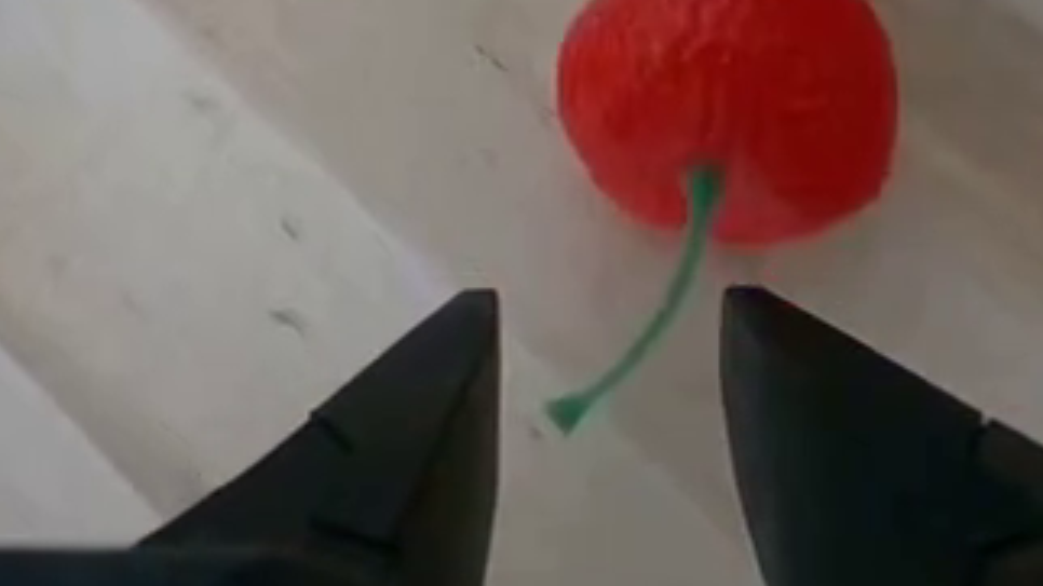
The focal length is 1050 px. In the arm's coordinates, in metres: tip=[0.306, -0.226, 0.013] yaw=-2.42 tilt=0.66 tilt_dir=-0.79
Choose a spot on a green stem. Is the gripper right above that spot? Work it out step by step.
Green stem: at (649, 318)
Going straight down, the gripper lands at: (610, 352)
Gap right in the picture ≈ 0.005 m
Gap up in the picture ≈ 0.005 m
Picture right, in the arm's axes = (cos(yaw), sin(yaw)) = (cos(-2.42), sin(-2.42)) = (-0.751, -0.661)
Picture up, in the arm's axes = (-sin(yaw), cos(yaw)) = (0.661, -0.751)
Move = gap right · picture right + gap up · picture up = 0.005 · (-0.751, -0.661) + 0.005 · (0.661, -0.751) = (0.000, -0.007) m
Goal = tip + move = (0.306, -0.226) + (0.000, -0.007) = (0.306, -0.233) m
Distance to move = √(0.000² + (-0.007)²) = 0.007 m
Lined up (within 0.02 m)? 0.007 < 0.02, so yes
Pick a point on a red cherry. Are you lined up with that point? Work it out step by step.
Red cherry: at (727, 82)
Going straight down, the gripper lands at: (610, 352)
Gap right in the picture ≈ 0.013 m
Gap up in the picture ≈ 0.025 m
Picture right, in the arm's axes = (cos(yaw), sin(yaw)) = (cos(-2.42), sin(-2.42)) = (-0.751, -0.661)
Picture up, in the arm's axes = (-sin(yaw), cos(yaw)) = (0.661, -0.751)
Move = gap right · picture right + gap up · picture up = 0.013 · (-0.751, -0.661) + 0.025 · (0.661, -0.751) = (0.007, -0.027) m
Goal = tip + move = (0.306, -0.226) + (0.007, -0.027) = (0.313, -0.253) m
Distance to move = √(0.007² + (-0.027)²) = 0.028 m
Lined up (within 0.02 m)? 0.028 ≥ 0.02, so no
